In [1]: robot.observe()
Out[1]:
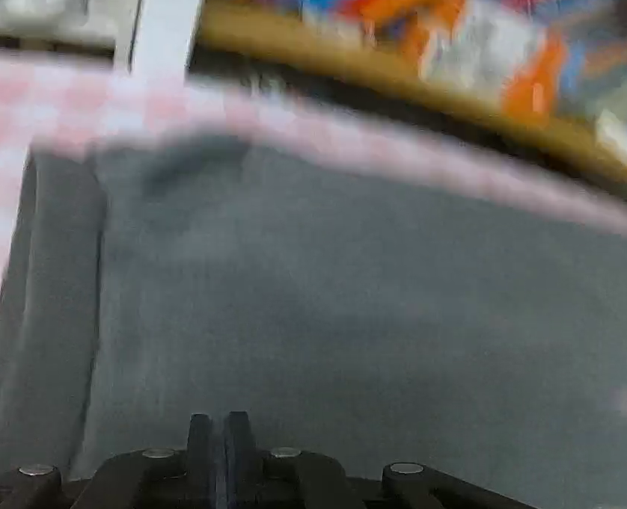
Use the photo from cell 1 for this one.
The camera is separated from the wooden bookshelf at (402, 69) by 43 cm.
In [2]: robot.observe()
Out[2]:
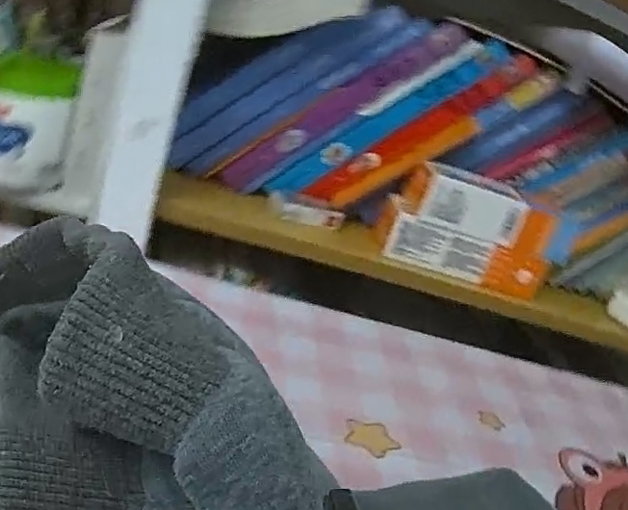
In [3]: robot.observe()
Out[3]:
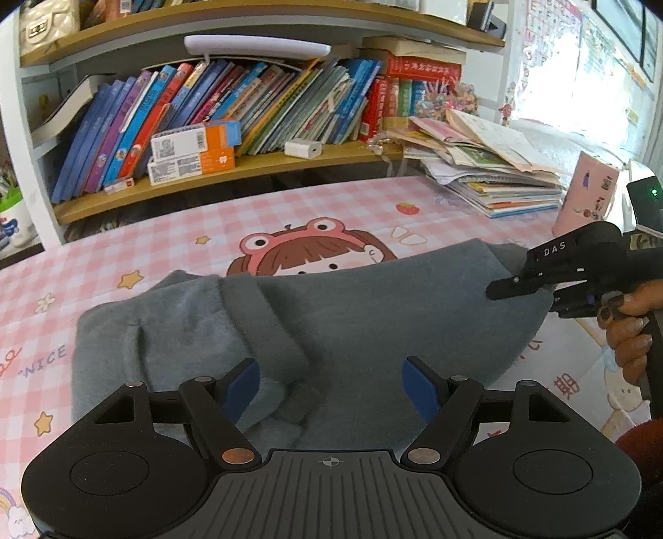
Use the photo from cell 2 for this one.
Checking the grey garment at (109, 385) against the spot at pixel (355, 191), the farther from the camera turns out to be the spot at pixel (355, 191).
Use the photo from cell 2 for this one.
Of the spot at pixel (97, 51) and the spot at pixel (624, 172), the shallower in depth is the spot at pixel (97, 51).
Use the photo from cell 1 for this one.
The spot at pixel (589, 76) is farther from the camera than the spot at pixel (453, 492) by 42 cm.
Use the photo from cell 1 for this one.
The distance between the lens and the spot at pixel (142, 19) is 33 cm.
